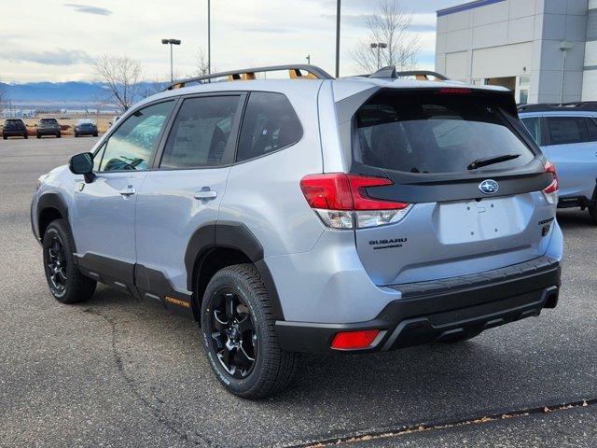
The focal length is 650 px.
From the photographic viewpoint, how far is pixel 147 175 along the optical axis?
4371mm

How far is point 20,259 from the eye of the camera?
7.46 meters

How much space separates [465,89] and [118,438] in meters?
2.61

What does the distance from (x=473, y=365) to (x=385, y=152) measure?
1.79 meters

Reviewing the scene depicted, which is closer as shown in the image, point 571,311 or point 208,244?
point 208,244

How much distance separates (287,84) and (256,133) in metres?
0.32

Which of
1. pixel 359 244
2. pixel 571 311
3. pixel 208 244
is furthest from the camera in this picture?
pixel 571 311

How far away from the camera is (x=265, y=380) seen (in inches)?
138

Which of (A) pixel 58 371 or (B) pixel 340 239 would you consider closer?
(B) pixel 340 239

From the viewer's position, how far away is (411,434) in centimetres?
335

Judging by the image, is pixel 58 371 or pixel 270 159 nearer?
pixel 270 159

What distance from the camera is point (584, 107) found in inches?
388

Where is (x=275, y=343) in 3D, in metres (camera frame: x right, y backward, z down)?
(-0.12, -3.40, 0.63)

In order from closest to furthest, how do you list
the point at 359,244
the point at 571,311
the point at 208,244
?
the point at 359,244 → the point at 208,244 → the point at 571,311

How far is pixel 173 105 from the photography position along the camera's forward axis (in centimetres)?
445

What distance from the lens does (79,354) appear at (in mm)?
4453

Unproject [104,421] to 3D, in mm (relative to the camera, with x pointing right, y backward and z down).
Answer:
(-1039, -3477, 1054)

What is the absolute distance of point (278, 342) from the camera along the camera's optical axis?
133 inches

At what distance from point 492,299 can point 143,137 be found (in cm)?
266

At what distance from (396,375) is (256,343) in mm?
1085

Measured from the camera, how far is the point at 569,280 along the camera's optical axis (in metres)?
6.46

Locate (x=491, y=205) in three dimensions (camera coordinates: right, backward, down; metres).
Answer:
(1.02, -3.44, -0.10)

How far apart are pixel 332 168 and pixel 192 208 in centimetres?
111
